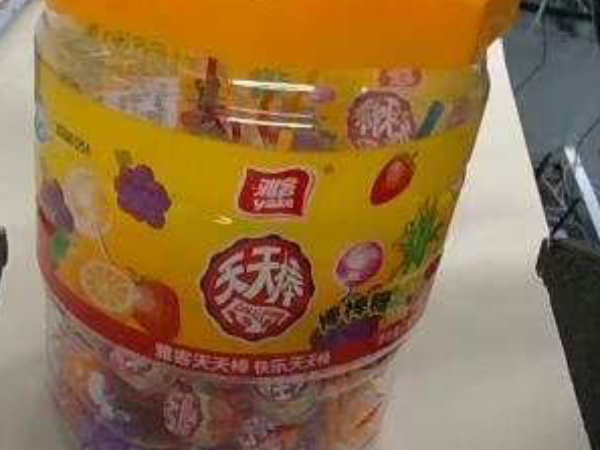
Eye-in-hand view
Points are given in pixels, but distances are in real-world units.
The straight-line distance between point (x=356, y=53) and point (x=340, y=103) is 10 mm.
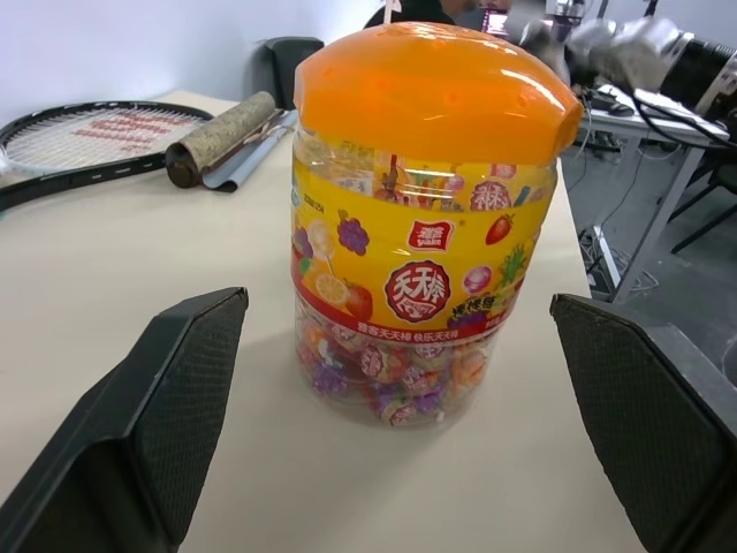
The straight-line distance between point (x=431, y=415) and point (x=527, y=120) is 138 mm.
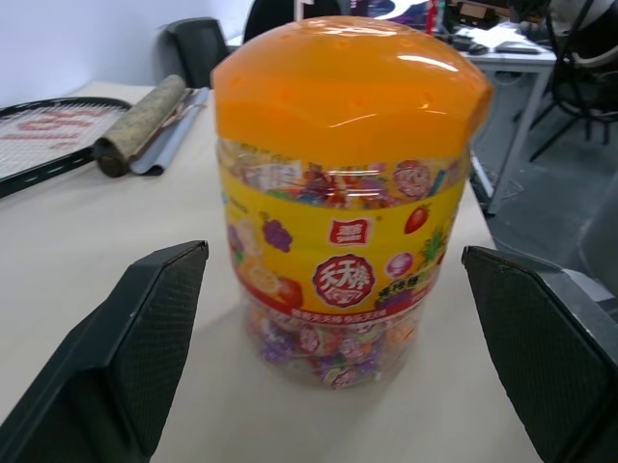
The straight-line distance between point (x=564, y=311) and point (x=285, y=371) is 169 mm.
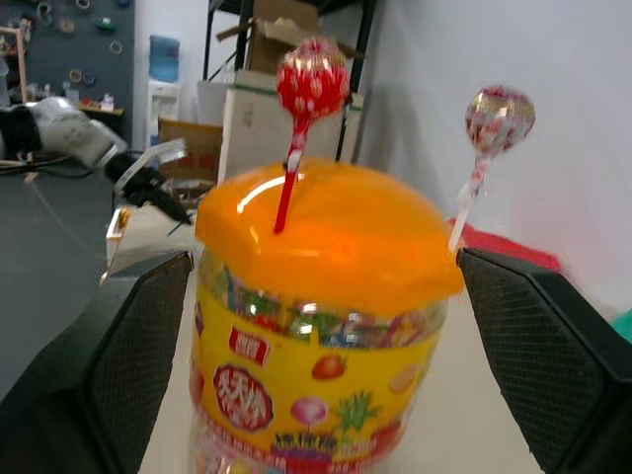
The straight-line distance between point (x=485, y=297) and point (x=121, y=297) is 77 mm.
